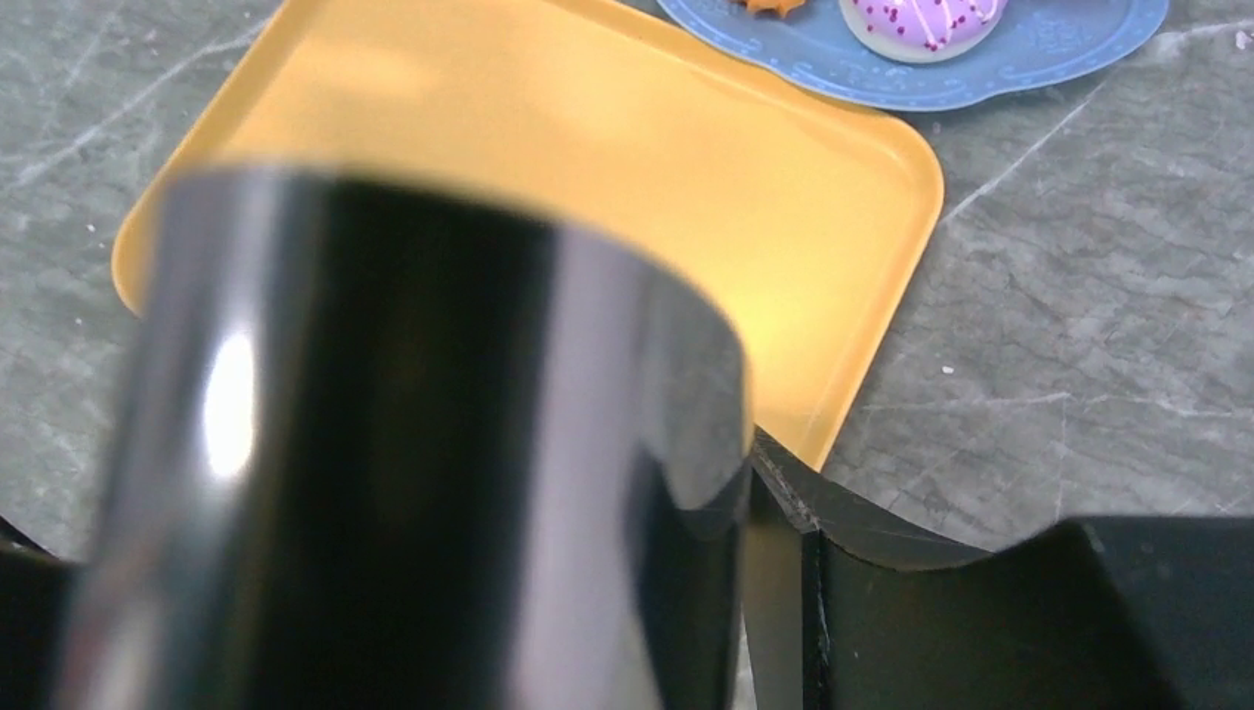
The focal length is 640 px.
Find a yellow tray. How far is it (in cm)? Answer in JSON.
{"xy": [555, 102], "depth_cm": 29.2}
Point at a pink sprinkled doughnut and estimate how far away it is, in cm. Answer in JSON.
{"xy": [916, 30], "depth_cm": 25.7}
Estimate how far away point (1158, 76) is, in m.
0.28
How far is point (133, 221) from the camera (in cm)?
29.1
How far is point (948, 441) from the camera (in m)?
0.25
